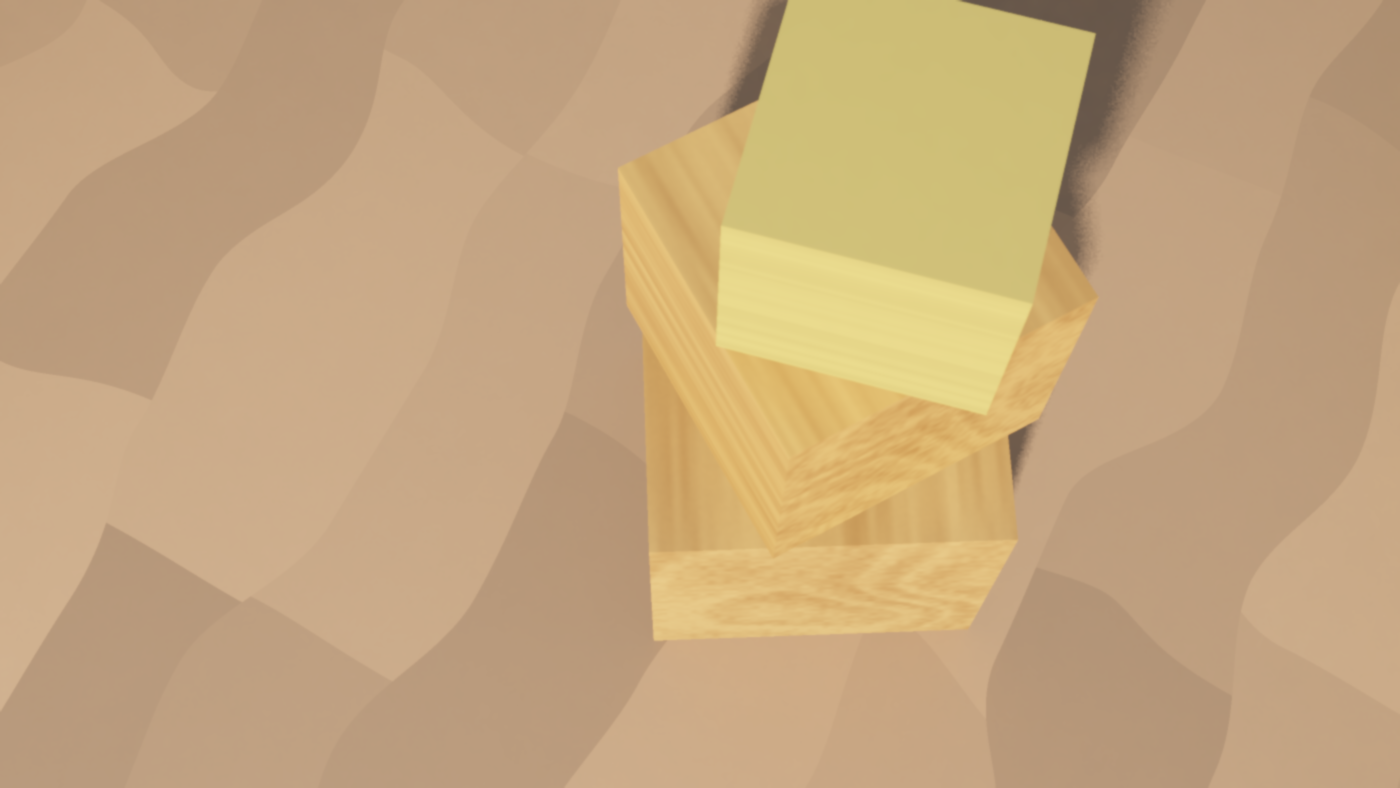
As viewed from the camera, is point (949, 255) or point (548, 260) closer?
point (949, 255)

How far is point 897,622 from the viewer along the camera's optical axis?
0.900ft

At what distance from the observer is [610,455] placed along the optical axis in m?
0.288

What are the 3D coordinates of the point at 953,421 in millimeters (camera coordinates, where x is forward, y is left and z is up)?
(223, -29, -3)

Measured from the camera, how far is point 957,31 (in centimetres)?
18.6

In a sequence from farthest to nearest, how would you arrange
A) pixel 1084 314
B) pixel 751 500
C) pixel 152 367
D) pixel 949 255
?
pixel 152 367, pixel 751 500, pixel 1084 314, pixel 949 255

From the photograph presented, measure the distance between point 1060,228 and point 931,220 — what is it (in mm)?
128

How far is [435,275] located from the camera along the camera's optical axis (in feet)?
0.979

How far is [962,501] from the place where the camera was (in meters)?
0.240

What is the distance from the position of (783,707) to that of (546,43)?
0.112 meters

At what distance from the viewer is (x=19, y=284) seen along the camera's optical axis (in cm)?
29.7

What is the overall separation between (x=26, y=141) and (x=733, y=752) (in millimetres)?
144

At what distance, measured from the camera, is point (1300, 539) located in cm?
28.5

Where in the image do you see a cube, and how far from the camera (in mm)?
[899,193], 180 mm

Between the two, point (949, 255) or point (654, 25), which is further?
point (654, 25)

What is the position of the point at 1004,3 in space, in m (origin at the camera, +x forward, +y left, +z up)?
(0.316, -0.049, 0.062)

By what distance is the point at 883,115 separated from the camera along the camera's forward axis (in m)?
0.183
